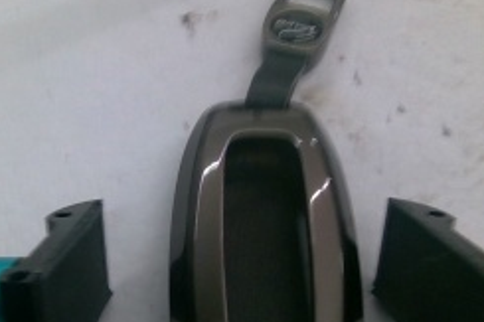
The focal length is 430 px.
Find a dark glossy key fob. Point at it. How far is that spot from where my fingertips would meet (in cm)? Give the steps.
Where the fingertips would meet: at (244, 249), depth ≈ 11.2 cm
Dark glossy key fob: at (265, 283), depth ≈ 8.3 cm
Ahead = object depth - fingertip depth = 8.3 - 11.2 = -2.9 cm
Right of the fingertips ≈ 0.1 cm
Down from the fingertips ≈ 0.5 cm
Total distance = √(ahead² + right² + down²) = √((-2.9)² + 0.1² + 0.5²) = 2.9 cm
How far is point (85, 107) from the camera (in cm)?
12.9
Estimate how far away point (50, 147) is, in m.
0.12
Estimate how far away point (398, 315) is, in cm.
8.5
